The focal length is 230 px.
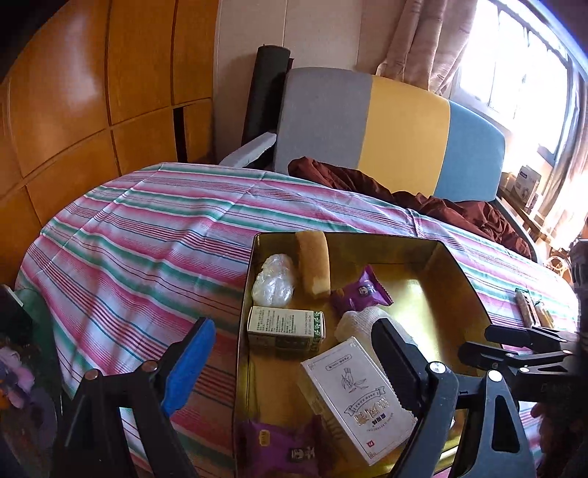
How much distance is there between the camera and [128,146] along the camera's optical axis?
637mm

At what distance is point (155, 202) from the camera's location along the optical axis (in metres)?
0.419

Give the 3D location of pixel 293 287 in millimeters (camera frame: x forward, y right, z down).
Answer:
(250, 1, 34)

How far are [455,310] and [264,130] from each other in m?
1.061

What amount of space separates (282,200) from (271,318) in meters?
0.284

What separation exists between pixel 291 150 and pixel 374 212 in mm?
668

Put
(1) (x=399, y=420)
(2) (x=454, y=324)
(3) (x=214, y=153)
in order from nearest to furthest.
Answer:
1. (1) (x=399, y=420)
2. (2) (x=454, y=324)
3. (3) (x=214, y=153)

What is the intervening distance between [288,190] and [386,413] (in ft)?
1.415

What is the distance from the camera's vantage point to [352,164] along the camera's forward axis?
903 mm

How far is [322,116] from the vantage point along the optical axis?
830 millimetres

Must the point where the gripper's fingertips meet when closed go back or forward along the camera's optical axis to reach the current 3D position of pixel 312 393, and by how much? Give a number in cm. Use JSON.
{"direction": "forward", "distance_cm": 2.0}

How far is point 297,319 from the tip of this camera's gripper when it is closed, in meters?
0.083

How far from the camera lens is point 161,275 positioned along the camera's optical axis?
0.274 m

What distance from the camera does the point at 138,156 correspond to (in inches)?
28.03

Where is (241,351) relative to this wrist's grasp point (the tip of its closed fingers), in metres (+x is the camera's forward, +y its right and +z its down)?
(0.040, -0.042, 0.042)

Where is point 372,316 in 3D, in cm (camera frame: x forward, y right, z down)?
(20.0, 7.6, 5.7)

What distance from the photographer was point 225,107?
3.629 ft

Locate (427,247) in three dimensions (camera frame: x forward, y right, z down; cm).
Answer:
(29.8, 20.4, -1.5)

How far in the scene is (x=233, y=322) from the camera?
0.789 ft

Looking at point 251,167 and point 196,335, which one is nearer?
point 196,335

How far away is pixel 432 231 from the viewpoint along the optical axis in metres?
0.408

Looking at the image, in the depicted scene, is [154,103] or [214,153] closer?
[154,103]

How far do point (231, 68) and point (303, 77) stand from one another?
534 mm

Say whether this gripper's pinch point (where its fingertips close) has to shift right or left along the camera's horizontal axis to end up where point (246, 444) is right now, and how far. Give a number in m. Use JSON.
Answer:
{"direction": "left", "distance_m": 0.036}

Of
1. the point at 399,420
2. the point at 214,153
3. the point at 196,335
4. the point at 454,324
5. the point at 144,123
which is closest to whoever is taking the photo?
the point at 196,335

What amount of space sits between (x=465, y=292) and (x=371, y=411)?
0.214m

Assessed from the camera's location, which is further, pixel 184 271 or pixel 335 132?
pixel 335 132
